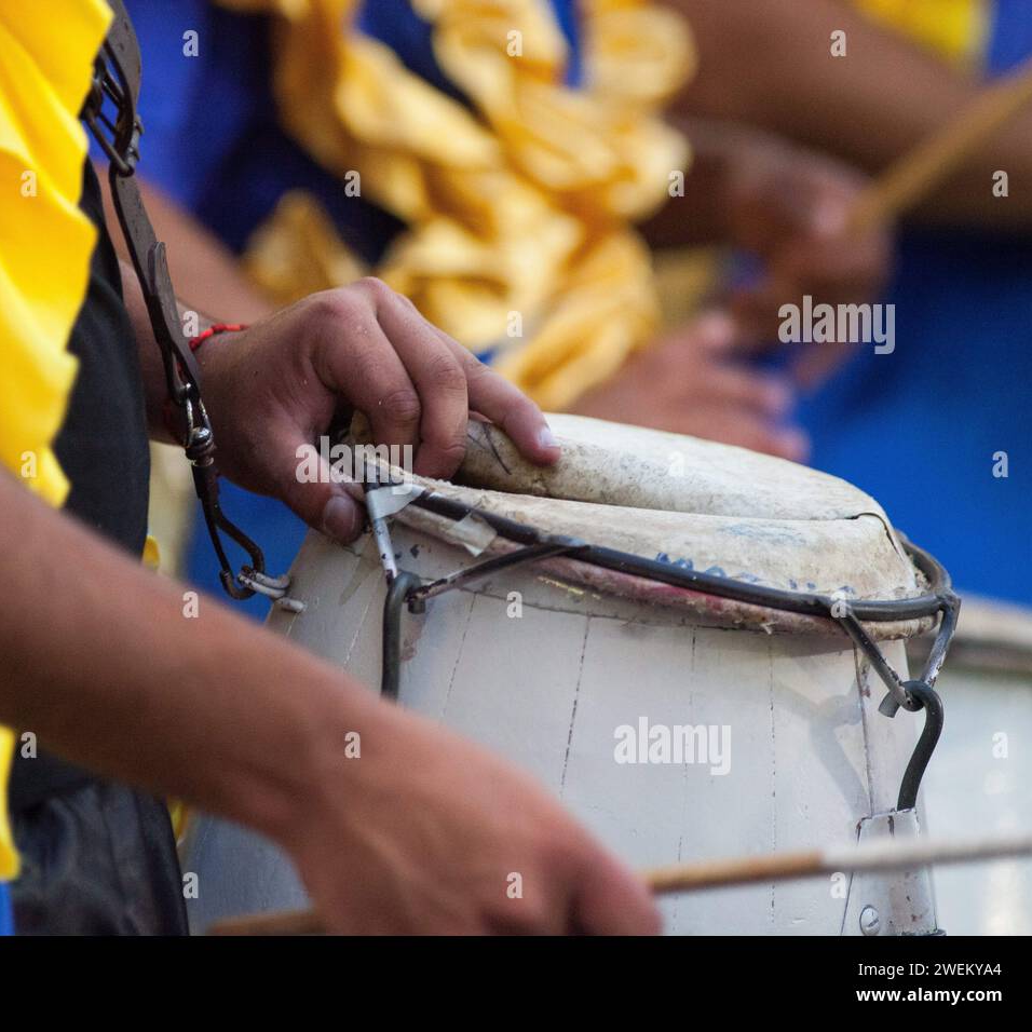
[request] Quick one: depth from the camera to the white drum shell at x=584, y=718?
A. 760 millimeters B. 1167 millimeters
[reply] B
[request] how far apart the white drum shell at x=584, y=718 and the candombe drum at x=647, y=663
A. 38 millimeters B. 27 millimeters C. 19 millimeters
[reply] A
